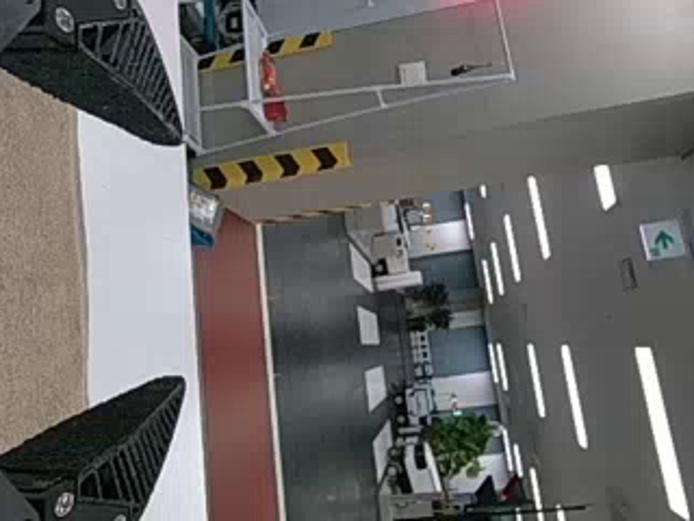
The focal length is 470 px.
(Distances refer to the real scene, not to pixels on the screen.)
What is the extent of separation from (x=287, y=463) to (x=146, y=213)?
307.0 centimetres

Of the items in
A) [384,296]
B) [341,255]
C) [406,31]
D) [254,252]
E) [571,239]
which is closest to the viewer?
[406,31]

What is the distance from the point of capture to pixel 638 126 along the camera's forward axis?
224.2cm

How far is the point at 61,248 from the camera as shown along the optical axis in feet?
1.182

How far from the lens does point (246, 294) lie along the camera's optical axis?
118.26 inches

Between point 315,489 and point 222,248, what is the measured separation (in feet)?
7.101

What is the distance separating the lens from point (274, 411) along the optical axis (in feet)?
10.408

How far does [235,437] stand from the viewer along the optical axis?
2.556m

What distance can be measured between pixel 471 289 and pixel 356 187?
809.8 centimetres

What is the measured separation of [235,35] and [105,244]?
238.8 centimetres

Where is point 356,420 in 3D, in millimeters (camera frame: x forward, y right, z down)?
(5619, 122, 1902)

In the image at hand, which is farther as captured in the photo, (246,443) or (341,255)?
(341,255)

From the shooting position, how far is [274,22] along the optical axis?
2436 mm

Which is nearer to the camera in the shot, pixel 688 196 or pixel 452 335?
pixel 688 196

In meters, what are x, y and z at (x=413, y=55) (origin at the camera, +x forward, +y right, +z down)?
(2.276, 0.324, -1.001)

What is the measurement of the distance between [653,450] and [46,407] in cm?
458.6

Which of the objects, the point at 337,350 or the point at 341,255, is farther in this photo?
the point at 341,255

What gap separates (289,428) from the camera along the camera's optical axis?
3.405 m

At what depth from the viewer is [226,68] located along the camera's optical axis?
245.9cm

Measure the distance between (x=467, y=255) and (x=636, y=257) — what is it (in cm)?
687.9

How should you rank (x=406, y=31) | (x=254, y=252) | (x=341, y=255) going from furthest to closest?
(x=341, y=255)
(x=254, y=252)
(x=406, y=31)

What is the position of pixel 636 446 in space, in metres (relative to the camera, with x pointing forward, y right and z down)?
(4.053, 2.582, 1.656)

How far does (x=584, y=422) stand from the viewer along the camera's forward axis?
5.566 meters
